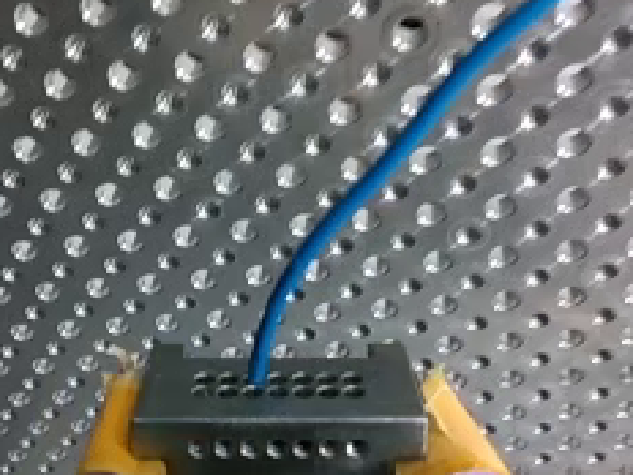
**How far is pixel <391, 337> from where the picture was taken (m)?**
0.296 metres

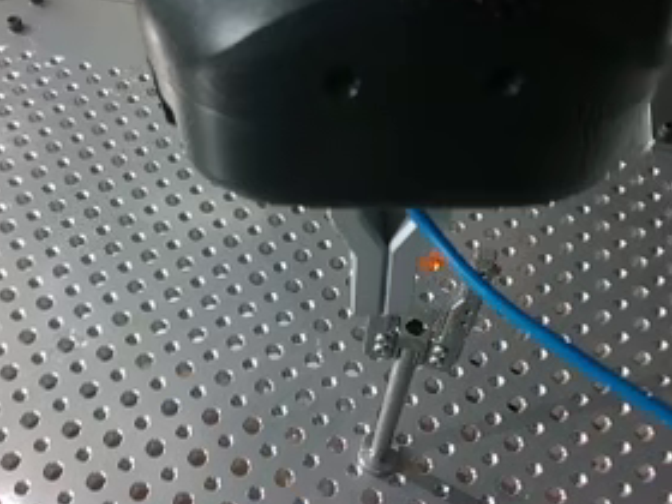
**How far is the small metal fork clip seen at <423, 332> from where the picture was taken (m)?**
0.235 metres

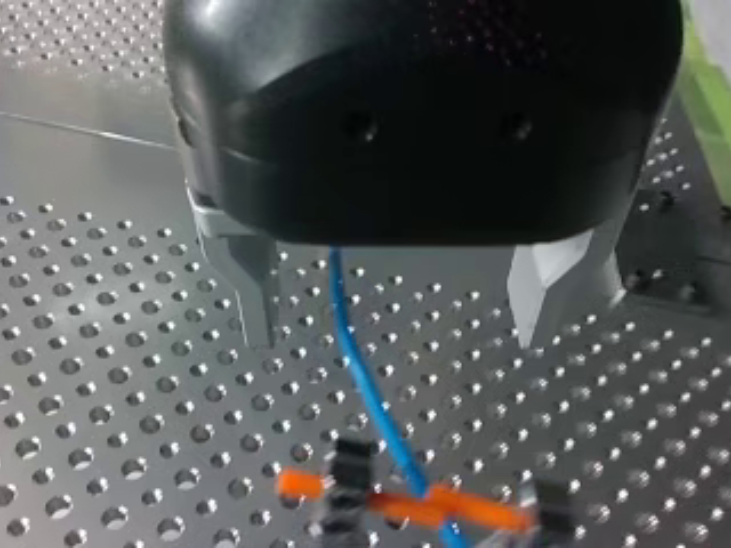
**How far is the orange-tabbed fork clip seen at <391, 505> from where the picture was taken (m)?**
0.089 metres

